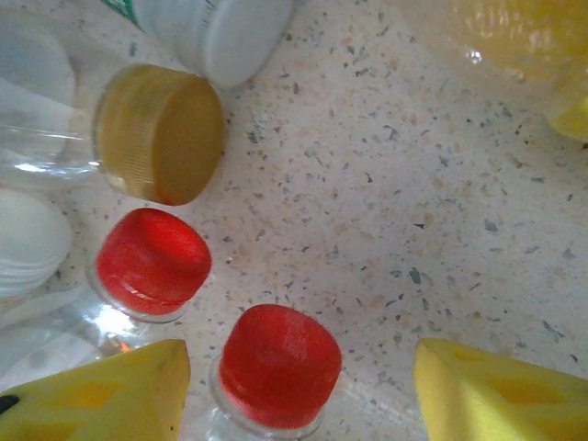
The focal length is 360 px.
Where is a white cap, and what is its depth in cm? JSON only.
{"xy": [240, 31], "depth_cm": 9.7}
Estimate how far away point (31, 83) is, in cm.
10.9
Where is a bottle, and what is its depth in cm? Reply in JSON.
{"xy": [50, 83], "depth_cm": 11.1}
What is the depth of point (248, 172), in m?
0.129
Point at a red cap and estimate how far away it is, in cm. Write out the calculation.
Location: (280, 362)
Edge pixels: (252, 419), (304, 315)
Size in the image = √((304 − 252)² + (419 − 315)²) = 116 px
Physical size ≈ 2.8 cm
Distance = focal length × physical size ÷ size in the image = 360 × 2.8 ÷ 116 = 8.7 cm
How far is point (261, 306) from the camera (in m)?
0.097
